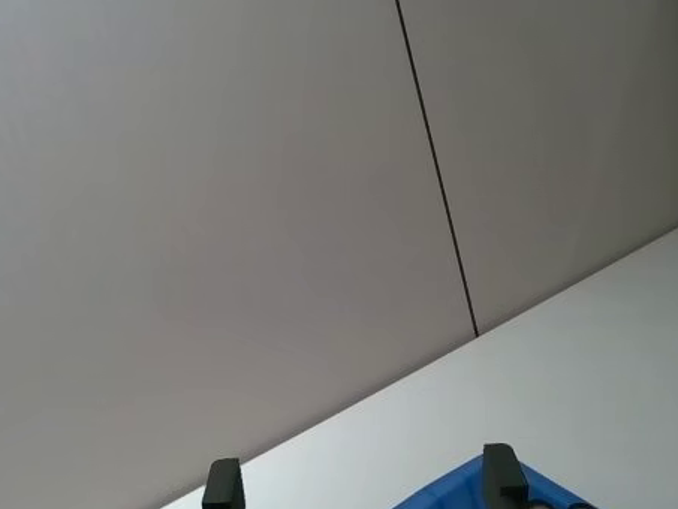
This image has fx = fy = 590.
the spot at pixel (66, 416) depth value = 470 mm
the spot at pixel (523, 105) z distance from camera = 643 mm
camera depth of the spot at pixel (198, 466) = 528 mm
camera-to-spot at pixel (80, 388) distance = 473 mm
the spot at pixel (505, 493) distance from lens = 161 mm
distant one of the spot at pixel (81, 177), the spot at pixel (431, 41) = the spot at pixel (431, 41)
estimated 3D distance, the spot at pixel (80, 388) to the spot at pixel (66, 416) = 25 mm
